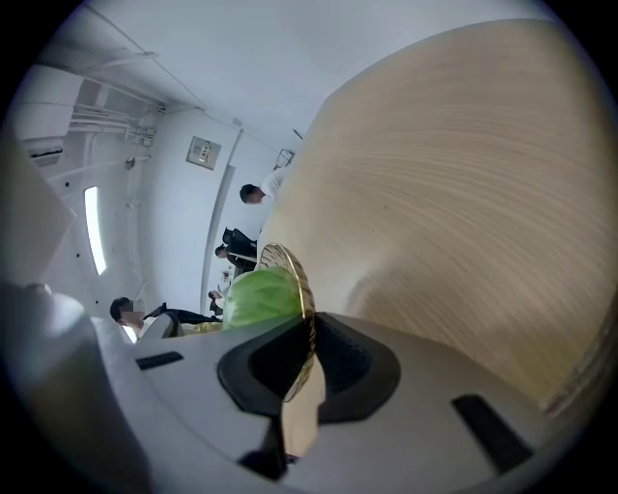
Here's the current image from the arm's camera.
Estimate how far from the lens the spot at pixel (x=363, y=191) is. approx. 0.26 metres
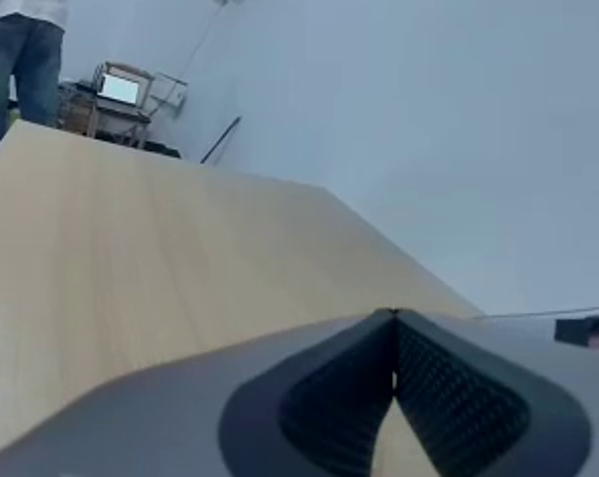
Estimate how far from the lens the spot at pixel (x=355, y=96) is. approx. 1.09 metres
